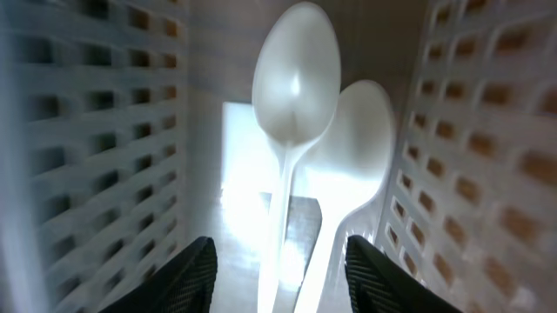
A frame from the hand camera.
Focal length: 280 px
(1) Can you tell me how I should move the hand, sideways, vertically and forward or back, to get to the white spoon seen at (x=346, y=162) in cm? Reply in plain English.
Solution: Roughly 3.5 cm right, 1.0 cm up and 5.3 cm forward.
